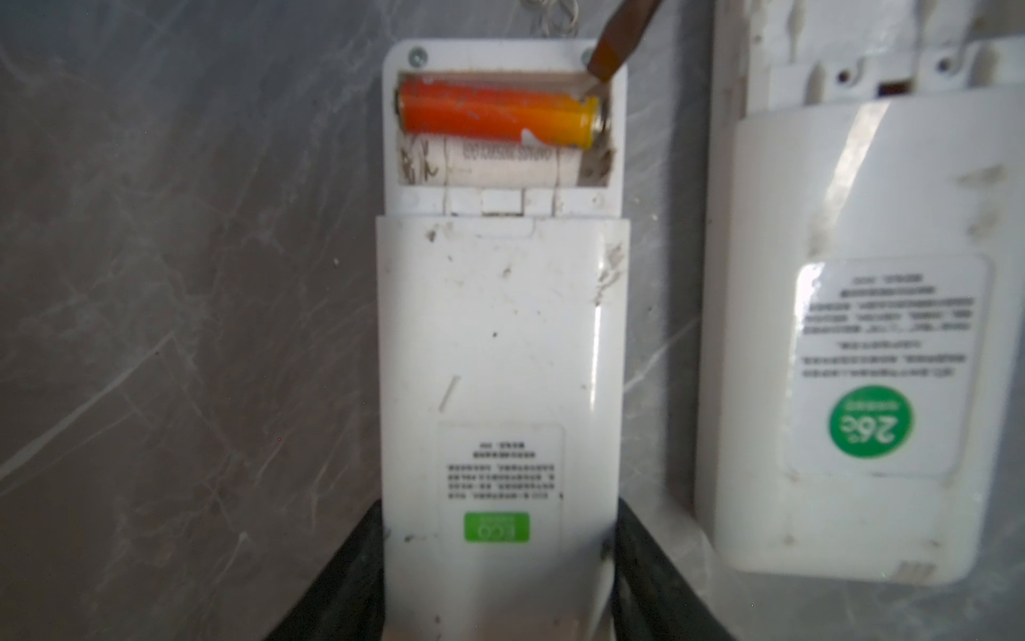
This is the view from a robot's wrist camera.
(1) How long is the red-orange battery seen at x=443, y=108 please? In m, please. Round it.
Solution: About 0.04 m.
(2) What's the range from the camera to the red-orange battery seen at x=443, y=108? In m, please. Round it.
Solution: I'd say 0.07 m.
